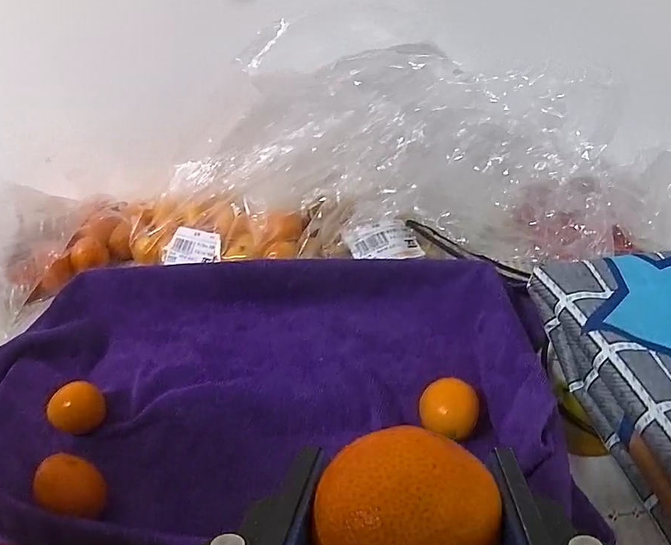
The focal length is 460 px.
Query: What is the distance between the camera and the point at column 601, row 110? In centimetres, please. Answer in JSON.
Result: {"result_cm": 34.8}
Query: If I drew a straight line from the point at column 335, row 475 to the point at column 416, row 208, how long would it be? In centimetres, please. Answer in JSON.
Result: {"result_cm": 29.0}
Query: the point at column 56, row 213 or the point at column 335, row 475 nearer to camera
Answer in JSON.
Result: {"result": "point at column 335, row 475"}
